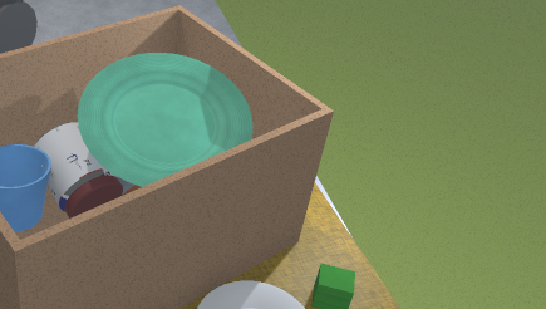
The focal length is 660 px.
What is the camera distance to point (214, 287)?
2.699ft

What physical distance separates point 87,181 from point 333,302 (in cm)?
33.0

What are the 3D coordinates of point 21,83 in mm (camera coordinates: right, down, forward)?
(-318, -89, 797)

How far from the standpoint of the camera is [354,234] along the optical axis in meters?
1.967

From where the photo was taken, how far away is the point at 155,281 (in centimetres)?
72.0

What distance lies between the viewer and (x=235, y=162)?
2.287 ft

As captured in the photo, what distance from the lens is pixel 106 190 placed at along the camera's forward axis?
0.773m

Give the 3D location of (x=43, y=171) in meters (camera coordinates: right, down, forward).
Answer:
(-0.281, 0.022, 0.780)

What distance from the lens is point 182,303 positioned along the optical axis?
2.594 ft

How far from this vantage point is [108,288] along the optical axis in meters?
0.665

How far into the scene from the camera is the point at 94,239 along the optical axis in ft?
1.981

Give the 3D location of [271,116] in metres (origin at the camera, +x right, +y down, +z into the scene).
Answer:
(-0.002, -0.049, 0.851)

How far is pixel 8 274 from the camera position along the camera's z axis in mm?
579
